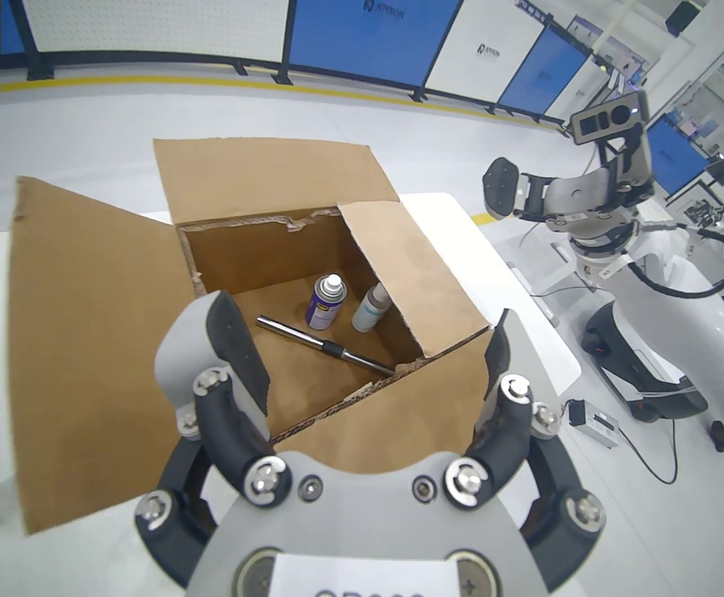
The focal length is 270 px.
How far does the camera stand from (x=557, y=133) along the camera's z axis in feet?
14.106

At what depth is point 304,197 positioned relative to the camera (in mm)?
346

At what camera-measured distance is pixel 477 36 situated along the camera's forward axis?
250.5 centimetres

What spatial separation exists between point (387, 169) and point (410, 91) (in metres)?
1.489

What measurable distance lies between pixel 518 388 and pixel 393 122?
2.818m

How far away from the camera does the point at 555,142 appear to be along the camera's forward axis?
400.6 cm

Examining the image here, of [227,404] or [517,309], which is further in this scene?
[517,309]

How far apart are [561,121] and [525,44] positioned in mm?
2214

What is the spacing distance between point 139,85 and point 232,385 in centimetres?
233.9

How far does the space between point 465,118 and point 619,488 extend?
140.77 inches

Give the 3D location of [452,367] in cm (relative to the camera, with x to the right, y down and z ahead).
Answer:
(9.1, 7.4, 29.1)

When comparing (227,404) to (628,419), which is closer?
(227,404)

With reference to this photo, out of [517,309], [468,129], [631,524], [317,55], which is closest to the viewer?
[517,309]

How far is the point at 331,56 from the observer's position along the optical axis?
6.841 feet

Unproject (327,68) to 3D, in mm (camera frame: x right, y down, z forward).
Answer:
(-344, -1907, 2146)

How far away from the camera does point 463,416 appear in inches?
10.22

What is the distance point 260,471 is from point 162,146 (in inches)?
15.11

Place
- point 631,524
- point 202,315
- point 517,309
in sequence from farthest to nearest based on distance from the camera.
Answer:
1. point 631,524
2. point 517,309
3. point 202,315

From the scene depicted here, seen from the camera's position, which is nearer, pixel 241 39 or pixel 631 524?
pixel 631 524

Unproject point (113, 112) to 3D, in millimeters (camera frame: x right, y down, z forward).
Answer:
(-1360, -993, 1323)

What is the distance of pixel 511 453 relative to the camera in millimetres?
66

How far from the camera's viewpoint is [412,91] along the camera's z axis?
275.8 cm

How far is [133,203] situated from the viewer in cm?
109.9
